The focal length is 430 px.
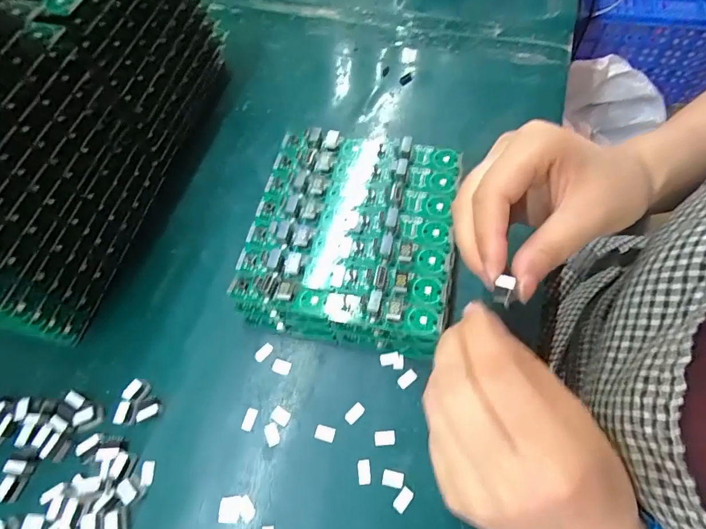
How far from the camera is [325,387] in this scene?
0.901ft

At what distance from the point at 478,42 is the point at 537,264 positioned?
1.008 ft

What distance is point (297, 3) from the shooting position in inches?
18.09

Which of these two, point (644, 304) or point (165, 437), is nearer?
point (644, 304)

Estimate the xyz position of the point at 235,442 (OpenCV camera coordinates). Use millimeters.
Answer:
(-72, 109, 263)

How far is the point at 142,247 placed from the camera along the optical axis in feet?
1.096

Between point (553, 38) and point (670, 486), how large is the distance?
1.304ft

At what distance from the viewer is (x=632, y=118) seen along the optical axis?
2.967 feet

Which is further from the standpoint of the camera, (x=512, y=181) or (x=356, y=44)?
(x=356, y=44)

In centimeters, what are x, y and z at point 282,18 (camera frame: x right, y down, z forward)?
(-7.4, -25.8, 44.9)

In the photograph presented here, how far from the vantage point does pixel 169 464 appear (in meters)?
0.258

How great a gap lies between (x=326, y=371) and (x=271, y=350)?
40 mm

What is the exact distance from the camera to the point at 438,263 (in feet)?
0.913

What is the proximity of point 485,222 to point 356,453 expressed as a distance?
15.5cm

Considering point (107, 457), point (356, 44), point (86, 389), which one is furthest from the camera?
point (356, 44)

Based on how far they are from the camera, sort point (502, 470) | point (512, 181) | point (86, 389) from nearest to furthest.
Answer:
1. point (502, 470)
2. point (512, 181)
3. point (86, 389)

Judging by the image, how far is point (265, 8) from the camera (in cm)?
45.6

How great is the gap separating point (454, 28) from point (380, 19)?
76mm

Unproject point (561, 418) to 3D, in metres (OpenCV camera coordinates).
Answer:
(0.075, 0.056, 0.155)

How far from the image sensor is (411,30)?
0.427 meters

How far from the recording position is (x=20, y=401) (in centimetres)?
26.9

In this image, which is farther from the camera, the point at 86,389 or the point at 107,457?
the point at 86,389

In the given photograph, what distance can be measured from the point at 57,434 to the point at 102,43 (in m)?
0.251
